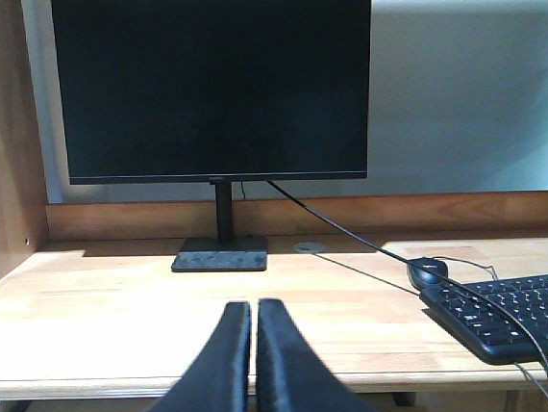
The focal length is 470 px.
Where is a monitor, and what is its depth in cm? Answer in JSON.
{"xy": [209, 86], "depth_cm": 84.4}
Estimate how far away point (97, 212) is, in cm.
101.5
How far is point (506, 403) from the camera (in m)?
0.58
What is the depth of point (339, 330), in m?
0.65
